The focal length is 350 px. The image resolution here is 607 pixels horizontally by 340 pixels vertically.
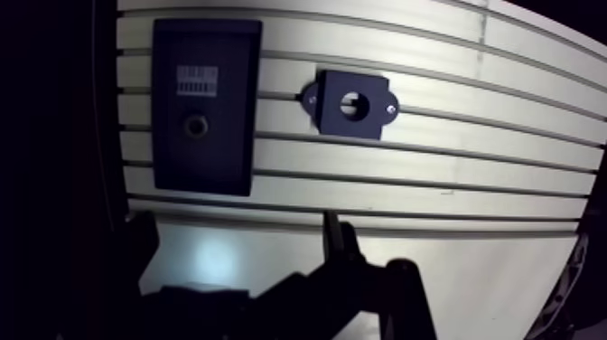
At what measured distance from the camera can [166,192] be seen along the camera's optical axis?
1.469 feet

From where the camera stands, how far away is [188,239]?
46.9 cm

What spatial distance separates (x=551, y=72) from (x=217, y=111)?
48.1 centimetres

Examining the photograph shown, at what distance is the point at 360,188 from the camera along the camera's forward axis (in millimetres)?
459

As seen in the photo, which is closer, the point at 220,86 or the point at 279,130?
the point at 220,86

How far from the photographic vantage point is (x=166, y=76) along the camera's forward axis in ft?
1.25

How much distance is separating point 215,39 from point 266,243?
278 millimetres

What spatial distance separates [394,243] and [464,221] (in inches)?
4.82

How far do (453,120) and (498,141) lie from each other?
8.4 cm

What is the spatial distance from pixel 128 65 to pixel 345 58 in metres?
0.27

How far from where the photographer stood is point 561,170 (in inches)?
18.19

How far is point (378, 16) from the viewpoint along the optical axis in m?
0.37

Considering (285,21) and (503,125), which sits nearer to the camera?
(285,21)

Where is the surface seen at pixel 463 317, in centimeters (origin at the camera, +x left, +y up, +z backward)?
(-30.7, -25.9, -55.9)

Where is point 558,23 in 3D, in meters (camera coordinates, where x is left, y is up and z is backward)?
(-0.383, 0.231, -0.367)

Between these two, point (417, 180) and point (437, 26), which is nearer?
point (437, 26)

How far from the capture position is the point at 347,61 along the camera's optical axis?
39.9cm

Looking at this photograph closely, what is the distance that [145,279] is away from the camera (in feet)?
1.63

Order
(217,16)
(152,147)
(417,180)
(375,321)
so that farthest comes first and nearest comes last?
1. (375,321)
2. (417,180)
3. (152,147)
4. (217,16)

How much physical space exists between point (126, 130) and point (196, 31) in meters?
0.17

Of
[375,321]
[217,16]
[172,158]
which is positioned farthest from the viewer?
[375,321]

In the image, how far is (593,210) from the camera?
1.656 ft

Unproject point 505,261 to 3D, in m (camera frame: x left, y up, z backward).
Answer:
(-0.358, -0.143, -0.514)
